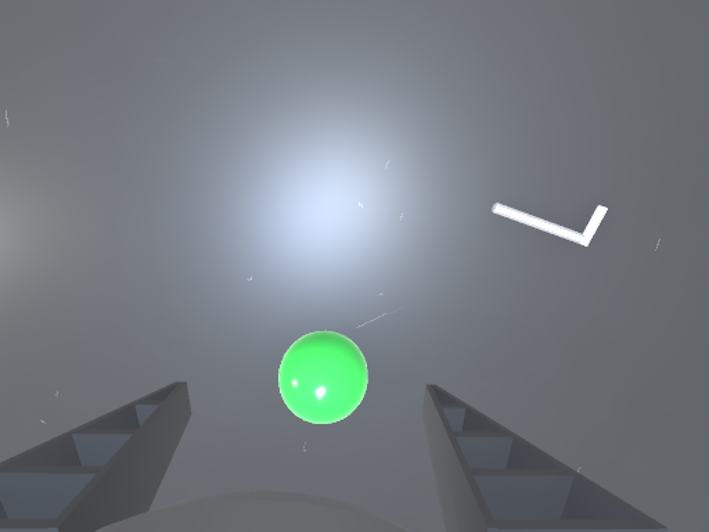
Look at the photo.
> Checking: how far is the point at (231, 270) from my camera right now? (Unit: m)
0.188m
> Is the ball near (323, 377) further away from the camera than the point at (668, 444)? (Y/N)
N
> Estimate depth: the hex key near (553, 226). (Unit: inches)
7.0in
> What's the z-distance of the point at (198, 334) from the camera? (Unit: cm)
19.8cm
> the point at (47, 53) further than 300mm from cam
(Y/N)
N
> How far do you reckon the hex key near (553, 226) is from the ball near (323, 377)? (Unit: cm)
13.5cm
